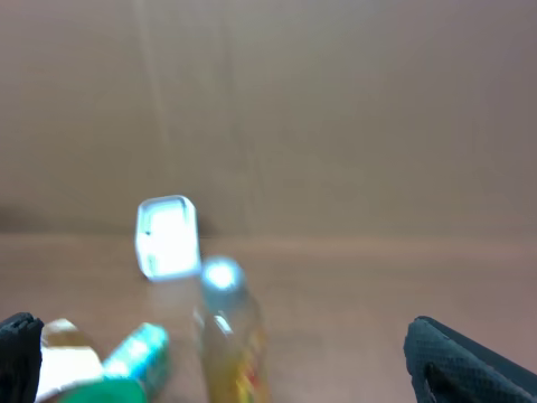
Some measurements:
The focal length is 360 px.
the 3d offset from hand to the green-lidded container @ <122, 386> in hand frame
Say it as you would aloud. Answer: left by eighty-two millimetres, down by one hundred sixty-three millimetres, forward by one hundred ten millimetres
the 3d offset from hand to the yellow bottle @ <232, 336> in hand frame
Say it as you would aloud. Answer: left by one millimetre, down by one hundred seventeen millimetres, forward by one hundred fourteen millimetres
